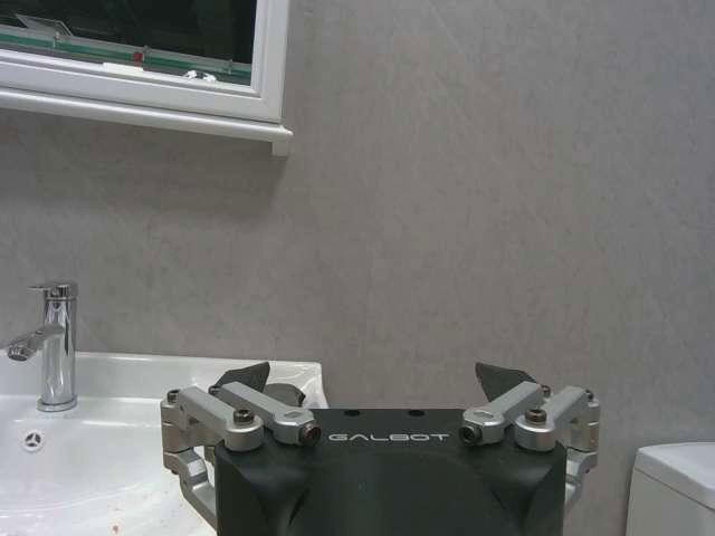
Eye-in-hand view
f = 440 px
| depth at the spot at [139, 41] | 64 cm. |
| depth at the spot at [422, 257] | 81 cm. |
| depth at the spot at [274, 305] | 76 cm. |
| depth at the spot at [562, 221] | 86 cm. |
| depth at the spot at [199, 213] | 73 cm. |
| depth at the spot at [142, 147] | 71 cm. |
